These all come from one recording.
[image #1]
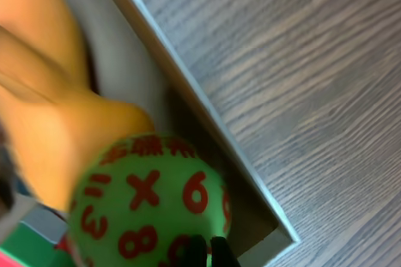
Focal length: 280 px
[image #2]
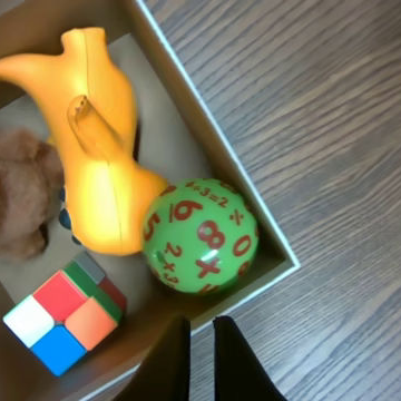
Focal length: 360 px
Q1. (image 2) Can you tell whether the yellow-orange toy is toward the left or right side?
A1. Left

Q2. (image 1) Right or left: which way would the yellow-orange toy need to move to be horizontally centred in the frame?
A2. Right

